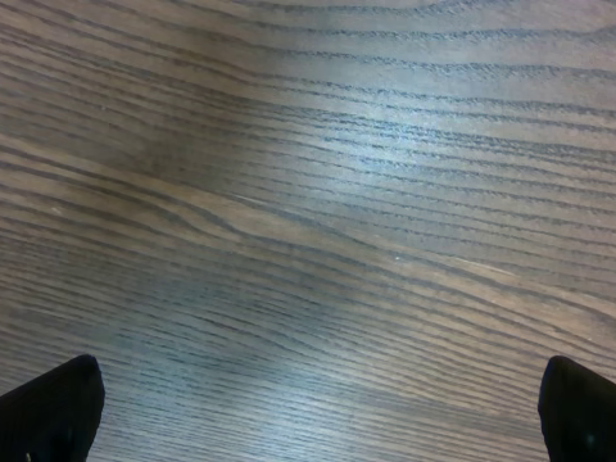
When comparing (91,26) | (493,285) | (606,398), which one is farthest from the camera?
(493,285)

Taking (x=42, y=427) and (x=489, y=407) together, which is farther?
(x=489, y=407)

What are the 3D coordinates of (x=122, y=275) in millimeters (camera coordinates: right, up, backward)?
(-80, -19, -181)

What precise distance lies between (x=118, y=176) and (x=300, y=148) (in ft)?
0.25

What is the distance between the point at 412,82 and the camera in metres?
0.17

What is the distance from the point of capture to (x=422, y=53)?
169mm

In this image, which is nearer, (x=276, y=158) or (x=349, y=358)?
(x=276, y=158)

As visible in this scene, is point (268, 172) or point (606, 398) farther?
point (268, 172)

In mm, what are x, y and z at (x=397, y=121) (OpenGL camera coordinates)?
(38, 46, -174)

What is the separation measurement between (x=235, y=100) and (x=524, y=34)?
12.3 centimetres

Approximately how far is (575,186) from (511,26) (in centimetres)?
7.7

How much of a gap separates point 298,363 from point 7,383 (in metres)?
0.13

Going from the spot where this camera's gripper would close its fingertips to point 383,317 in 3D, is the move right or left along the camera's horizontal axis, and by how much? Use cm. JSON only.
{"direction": "right", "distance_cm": 3.4}

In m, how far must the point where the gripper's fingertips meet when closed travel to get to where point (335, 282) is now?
0.09

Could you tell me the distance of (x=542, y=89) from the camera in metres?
0.17

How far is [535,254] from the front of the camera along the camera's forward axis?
0.19 m

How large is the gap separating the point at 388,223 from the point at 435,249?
0.03 m

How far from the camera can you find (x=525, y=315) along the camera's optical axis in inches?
7.80

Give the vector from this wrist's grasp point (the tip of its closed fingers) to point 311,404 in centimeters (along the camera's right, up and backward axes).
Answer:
(0.0, -5.0, -10.6)

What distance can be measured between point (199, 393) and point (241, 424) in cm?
2.6

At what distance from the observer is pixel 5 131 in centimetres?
16.5

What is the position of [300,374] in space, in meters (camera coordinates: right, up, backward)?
(-0.003, -0.068, -0.197)

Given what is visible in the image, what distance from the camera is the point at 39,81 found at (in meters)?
0.16

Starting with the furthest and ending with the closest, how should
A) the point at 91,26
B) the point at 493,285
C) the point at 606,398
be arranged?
the point at 493,285 > the point at 91,26 > the point at 606,398

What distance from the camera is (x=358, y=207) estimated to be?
181 millimetres

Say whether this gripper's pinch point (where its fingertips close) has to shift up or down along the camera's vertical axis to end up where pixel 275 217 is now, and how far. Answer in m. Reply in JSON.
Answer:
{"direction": "up", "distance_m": 0.040}

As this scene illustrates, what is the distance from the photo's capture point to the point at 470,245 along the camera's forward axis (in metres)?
0.19
